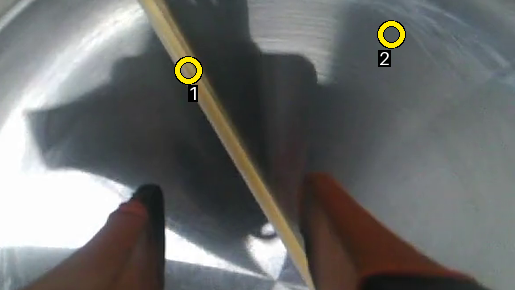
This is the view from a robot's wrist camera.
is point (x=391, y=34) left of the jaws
no
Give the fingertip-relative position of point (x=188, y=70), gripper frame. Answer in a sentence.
Getting the fingertips onto point (x=188, y=70) requires moving 0.6 inches left, 1.1 inches up and 1.8 inches forward.
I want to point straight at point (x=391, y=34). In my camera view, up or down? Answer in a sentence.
To line up on point (x=391, y=34), the camera view shows the gripper should go up.
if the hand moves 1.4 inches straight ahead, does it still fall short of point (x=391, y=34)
yes
